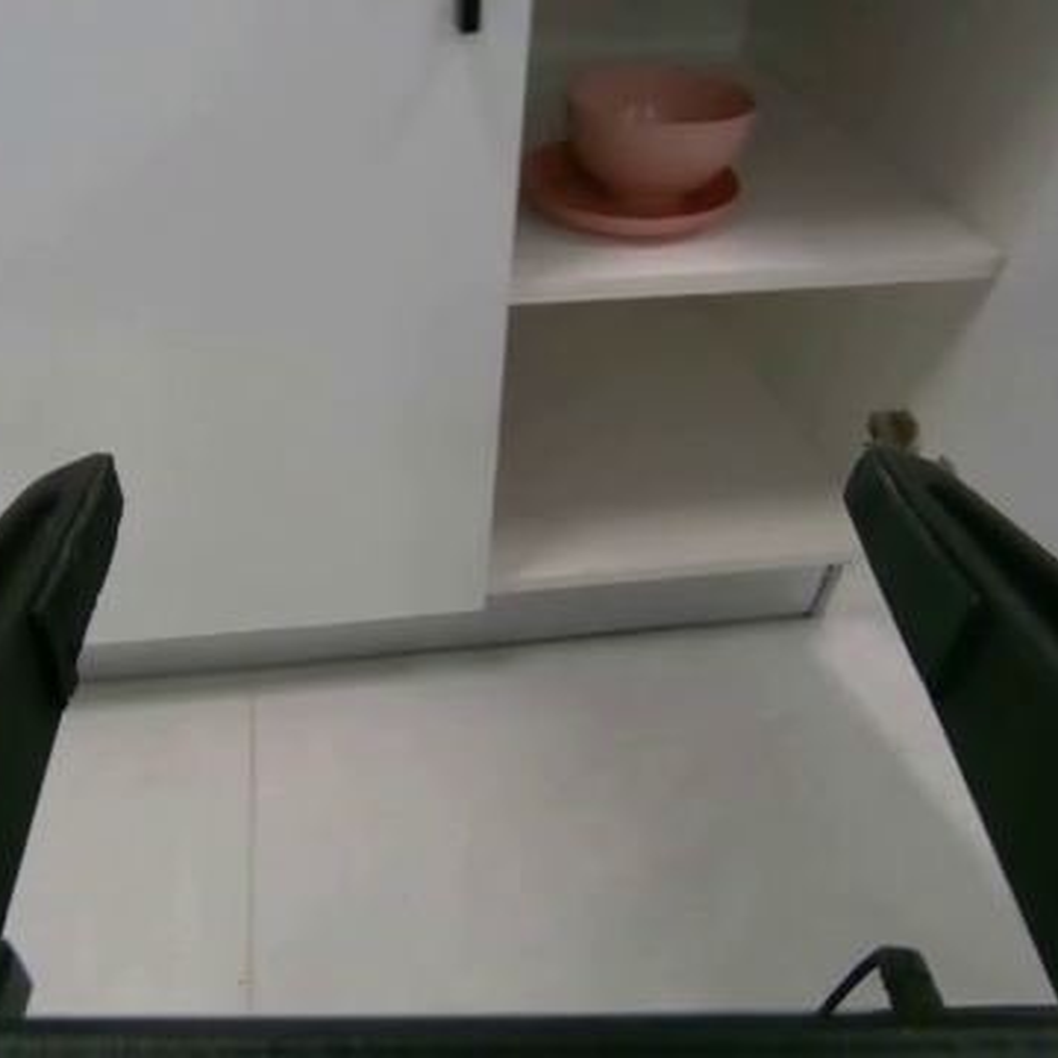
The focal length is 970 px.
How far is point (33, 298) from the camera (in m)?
0.582
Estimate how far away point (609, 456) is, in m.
0.927
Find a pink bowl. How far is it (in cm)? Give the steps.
Position in the image: (656, 160)
Opposite edges: (570, 127), (739, 148)
Span in the image = √((739 - 570)² + (148 - 127)²) = 170 px
Physical span ≈ 12.0 cm
Depth = focal length · physical span / span in the image = 970 · 12.0 / 170 = 68.5 cm
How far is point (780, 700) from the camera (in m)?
0.874
